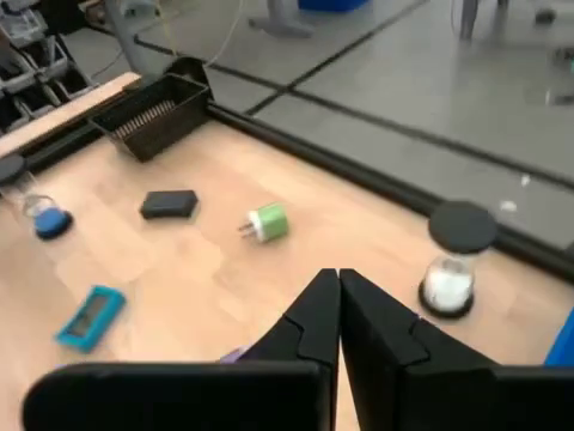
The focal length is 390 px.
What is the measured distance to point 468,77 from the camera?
2.15 m

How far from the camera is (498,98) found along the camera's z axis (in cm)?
196.8

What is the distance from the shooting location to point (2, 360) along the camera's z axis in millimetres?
377

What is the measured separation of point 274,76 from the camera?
8.298 feet

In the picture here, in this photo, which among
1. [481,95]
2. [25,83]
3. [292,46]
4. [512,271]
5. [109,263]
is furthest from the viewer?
[292,46]

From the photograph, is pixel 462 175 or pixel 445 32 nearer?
pixel 462 175

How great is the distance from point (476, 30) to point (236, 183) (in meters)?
2.67

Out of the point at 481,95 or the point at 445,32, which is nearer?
the point at 481,95

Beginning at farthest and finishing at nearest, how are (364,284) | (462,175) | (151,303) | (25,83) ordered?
(25,83) > (462,175) > (151,303) > (364,284)

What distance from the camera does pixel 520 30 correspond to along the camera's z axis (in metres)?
2.41

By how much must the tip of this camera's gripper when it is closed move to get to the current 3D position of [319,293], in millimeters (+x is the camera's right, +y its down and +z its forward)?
(-6, -2, -22)

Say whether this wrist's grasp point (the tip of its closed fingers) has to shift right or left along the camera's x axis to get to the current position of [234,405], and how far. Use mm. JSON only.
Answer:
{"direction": "left", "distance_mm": 18}

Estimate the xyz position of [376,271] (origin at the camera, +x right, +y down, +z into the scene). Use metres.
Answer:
(0.086, 0.054, 0.372)

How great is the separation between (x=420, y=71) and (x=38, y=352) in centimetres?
238.0

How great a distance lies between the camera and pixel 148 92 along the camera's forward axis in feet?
2.05

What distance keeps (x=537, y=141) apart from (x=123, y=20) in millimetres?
2336

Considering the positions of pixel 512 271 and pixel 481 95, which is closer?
pixel 512 271

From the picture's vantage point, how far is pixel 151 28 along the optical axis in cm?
349.7

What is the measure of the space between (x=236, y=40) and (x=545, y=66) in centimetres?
212.4

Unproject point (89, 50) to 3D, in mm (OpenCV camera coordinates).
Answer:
(-1602, -1331, 3172)

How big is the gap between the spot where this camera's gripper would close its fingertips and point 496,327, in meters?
0.27

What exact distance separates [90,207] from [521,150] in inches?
69.39

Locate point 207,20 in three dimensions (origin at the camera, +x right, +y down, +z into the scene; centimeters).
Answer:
(-69.2, -169.2, 339.2)

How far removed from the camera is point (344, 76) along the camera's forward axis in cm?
237.9

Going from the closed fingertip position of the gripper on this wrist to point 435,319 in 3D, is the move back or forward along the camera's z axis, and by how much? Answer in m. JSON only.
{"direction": "forward", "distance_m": 0.218}

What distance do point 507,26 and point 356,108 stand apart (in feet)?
4.22

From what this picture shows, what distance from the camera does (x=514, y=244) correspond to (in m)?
0.35
